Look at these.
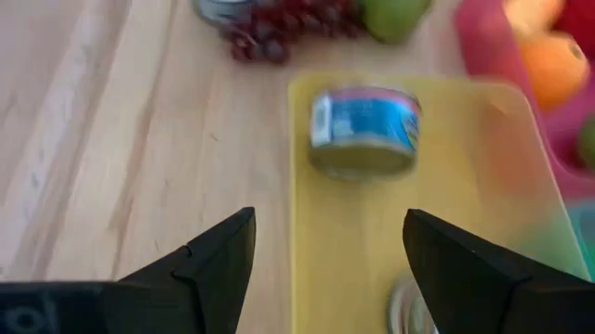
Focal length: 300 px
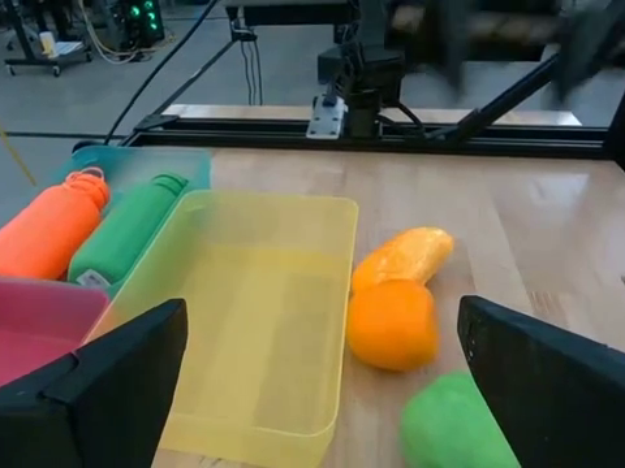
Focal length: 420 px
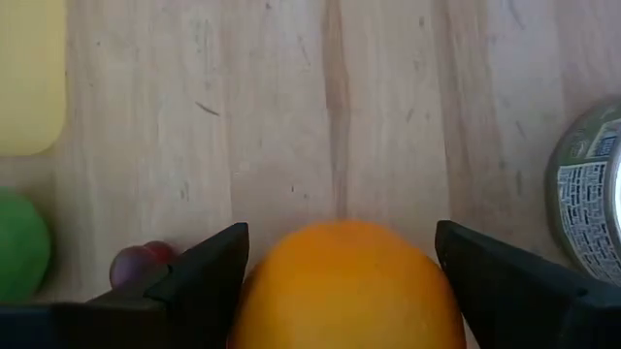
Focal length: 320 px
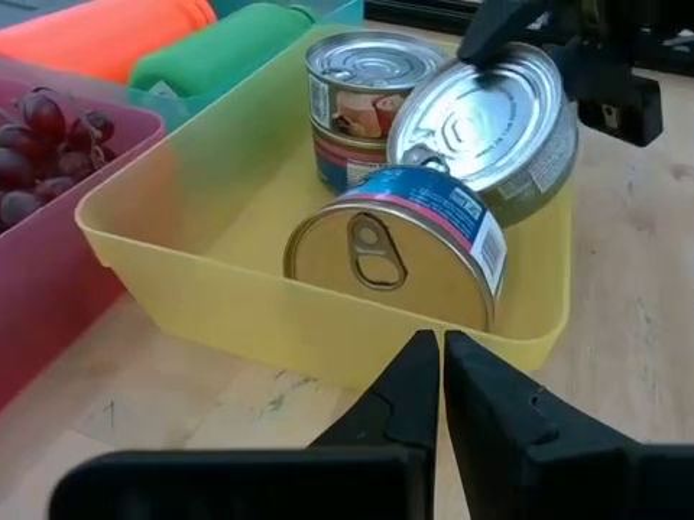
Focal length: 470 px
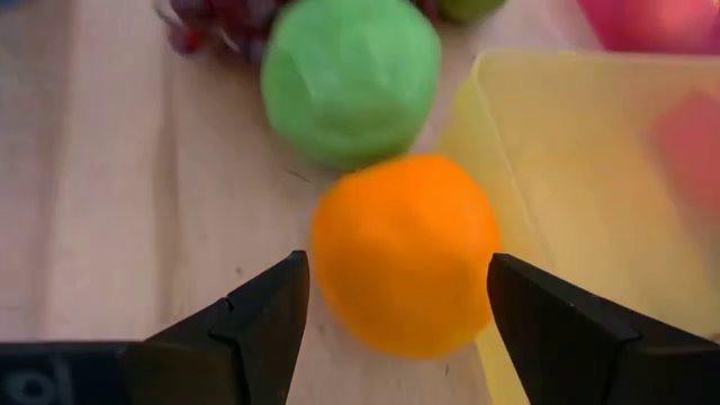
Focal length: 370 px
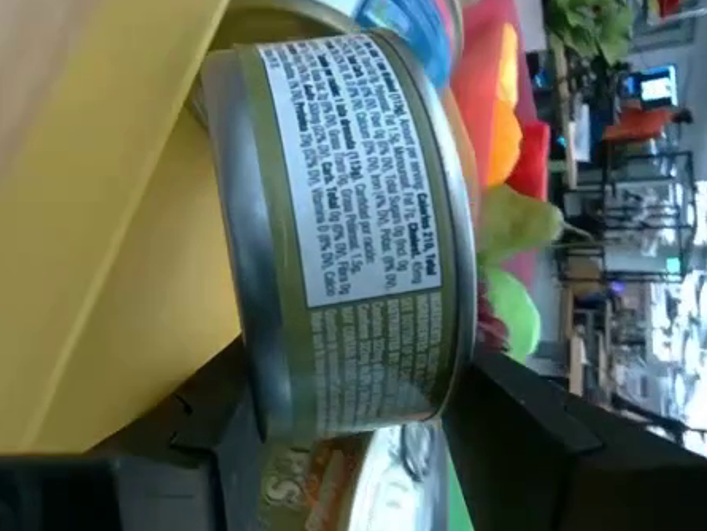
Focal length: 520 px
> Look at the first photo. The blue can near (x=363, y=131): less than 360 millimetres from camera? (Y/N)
Y
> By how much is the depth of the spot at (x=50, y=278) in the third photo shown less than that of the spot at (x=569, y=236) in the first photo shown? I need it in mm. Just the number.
42
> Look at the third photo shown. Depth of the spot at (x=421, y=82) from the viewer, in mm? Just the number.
127
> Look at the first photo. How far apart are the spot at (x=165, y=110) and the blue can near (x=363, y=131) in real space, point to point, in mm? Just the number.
181
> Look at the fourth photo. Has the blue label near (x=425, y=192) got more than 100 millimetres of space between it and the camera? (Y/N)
Y
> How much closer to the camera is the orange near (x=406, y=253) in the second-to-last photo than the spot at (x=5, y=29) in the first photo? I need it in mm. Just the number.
173
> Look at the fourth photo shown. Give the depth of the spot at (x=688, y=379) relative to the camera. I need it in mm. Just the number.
196
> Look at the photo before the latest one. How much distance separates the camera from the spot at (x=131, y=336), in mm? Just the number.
142
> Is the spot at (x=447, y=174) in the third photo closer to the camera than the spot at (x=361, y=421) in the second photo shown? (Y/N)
Y
